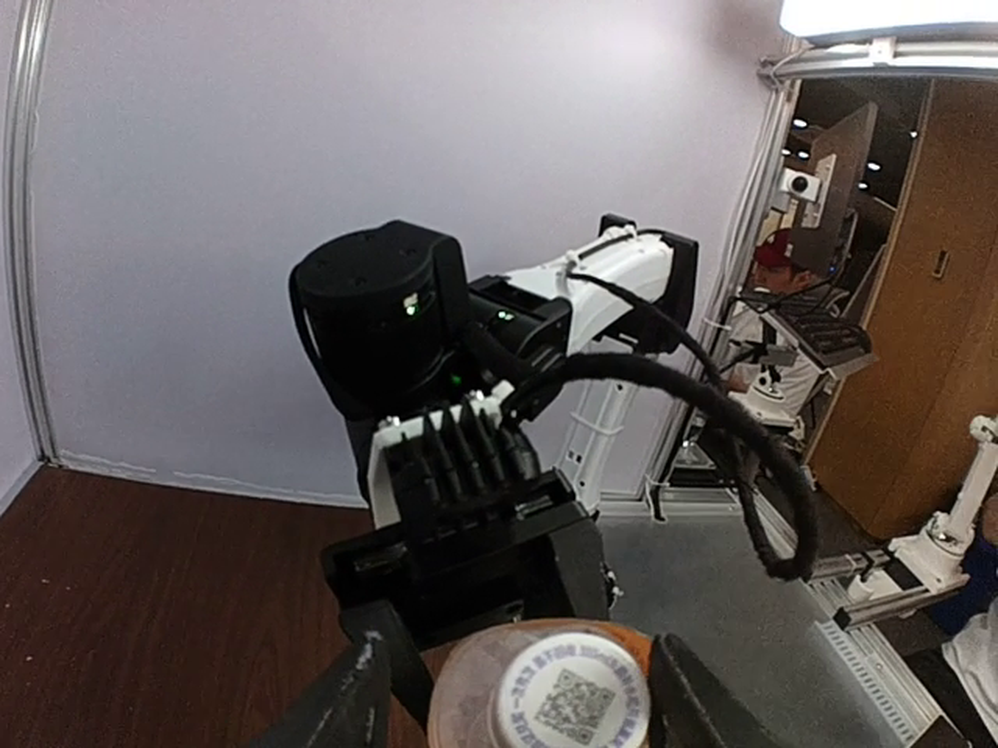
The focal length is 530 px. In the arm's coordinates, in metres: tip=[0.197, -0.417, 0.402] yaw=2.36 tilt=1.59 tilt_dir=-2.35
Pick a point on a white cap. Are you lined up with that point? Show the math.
White cap: pixel (573, 692)
Going straight down, the gripper lands at: (518, 661)
Offset right in the image: about 0.008 m
Offset up in the image: about -0.010 m
Image right, in the arm's axes = (cos(yaw), sin(yaw)) = (cos(2.36), sin(2.36)) = (-0.710, 0.704)
Image up, in the arm's axes = (-sin(yaw), cos(yaw)) = (-0.704, -0.710)
Move = offset right * image right + offset up * image up = 0.008 * (-0.710, 0.704) + (-0.010) * (-0.704, -0.710) = (0.001, 0.013) m
Goal = tip + move = (0.197, -0.417) + (0.001, 0.013) = (0.198, -0.404) m
Distance to move = sqrt(0.001^2 + 0.013^2) = 0.013 m
Lined up (within 0.02 m)? 0.013 < 0.02, so yes
